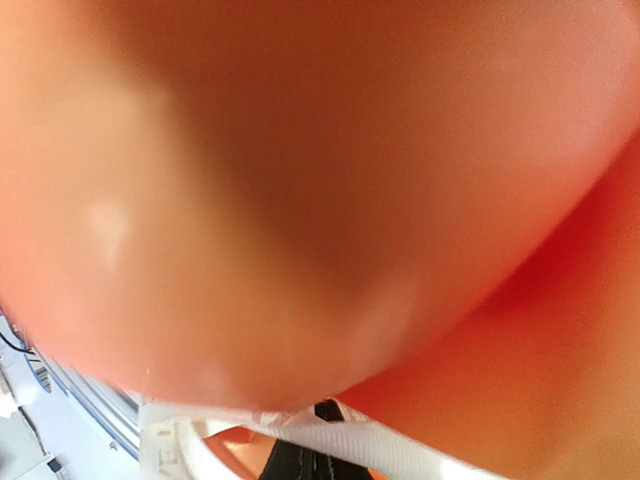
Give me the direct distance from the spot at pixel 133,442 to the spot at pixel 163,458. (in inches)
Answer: 8.7 inches.
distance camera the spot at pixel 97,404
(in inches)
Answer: 10.5 inches.
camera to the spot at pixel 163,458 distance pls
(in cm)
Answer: 9.7 centimeters.
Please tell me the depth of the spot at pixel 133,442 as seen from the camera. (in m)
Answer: 0.252 meters.
